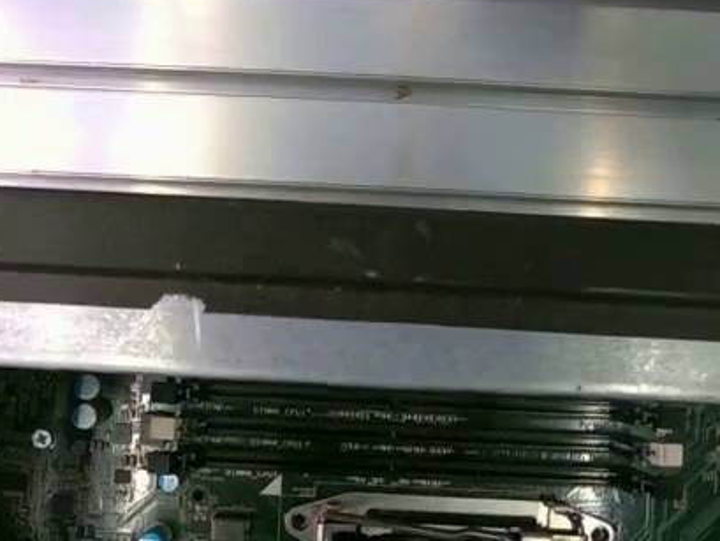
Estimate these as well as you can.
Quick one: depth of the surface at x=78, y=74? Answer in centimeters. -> 24.9
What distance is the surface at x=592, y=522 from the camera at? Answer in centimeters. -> 21.9
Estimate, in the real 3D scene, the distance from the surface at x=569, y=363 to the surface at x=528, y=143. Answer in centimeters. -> 19.8
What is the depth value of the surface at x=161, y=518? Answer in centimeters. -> 21.2
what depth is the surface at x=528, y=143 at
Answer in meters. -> 0.259
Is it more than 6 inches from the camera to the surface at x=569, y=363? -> no
